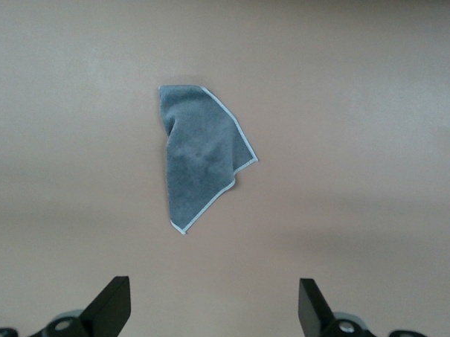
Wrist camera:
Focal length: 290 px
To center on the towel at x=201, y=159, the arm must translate left.
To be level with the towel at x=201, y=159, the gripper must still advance 40 centimetres.
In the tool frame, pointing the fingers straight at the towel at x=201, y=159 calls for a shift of 5 centimetres left and 5 centimetres up.
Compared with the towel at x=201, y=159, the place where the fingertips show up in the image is lower.
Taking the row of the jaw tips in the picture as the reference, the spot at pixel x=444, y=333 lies below it.
